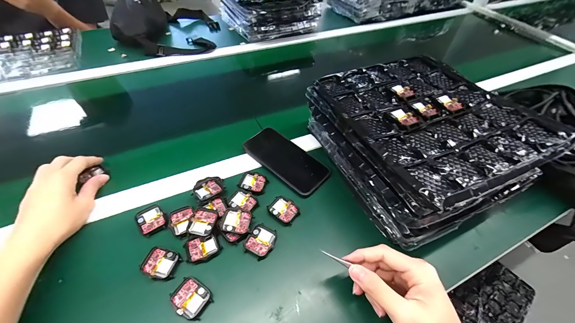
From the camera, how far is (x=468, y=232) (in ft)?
1.205

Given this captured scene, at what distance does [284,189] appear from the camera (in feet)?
1.352

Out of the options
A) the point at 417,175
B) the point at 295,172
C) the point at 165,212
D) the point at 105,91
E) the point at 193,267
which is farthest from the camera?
the point at 105,91

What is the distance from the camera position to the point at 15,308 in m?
0.262

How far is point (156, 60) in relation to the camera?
2.332ft

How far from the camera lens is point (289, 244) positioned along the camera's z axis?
1.183ft

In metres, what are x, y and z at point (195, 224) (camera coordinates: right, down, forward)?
(-0.133, 0.091, 0.351)

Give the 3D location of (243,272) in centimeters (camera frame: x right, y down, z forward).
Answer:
(-6.0, 15.1, 33.0)

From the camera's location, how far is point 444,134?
13.82 inches

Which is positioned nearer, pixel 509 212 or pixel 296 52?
pixel 509 212

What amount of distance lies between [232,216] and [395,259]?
0.735ft

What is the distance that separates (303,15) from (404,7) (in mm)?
494

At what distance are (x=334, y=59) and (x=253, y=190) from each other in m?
0.944

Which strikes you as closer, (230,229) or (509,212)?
(230,229)

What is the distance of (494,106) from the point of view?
38.4cm

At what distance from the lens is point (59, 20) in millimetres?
821

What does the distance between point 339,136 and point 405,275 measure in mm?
213

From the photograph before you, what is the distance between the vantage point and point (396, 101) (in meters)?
0.398

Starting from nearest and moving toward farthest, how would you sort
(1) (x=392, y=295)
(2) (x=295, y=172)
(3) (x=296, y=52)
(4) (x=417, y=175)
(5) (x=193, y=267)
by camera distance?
(1) (x=392, y=295) < (4) (x=417, y=175) < (5) (x=193, y=267) < (2) (x=295, y=172) < (3) (x=296, y=52)

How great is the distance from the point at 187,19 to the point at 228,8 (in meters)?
0.180

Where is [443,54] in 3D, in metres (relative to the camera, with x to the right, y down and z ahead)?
(0.870, -0.598, 1.360)

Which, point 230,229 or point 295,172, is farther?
point 295,172

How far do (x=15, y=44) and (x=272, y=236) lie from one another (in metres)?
0.950
